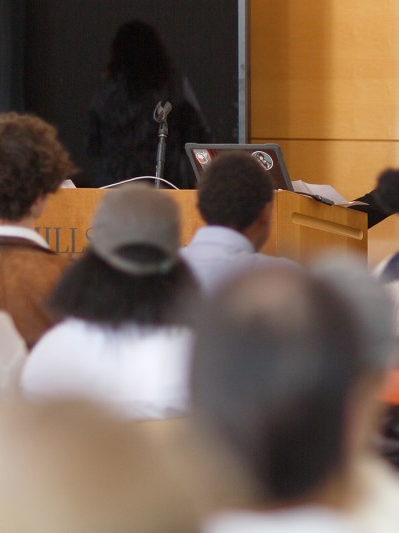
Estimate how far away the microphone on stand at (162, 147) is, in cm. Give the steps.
Edges: (163, 101), (158, 187)
Actual size ≈ 32.1 cm
Apparent size = sqrt((163 - 158)^2 + (187 - 101)^2) = 86 px
Focal length ≈ 2140 px
Distance = focal length * actual size / apparent size = 2140 * 32.1 / 86 = 798.8 cm
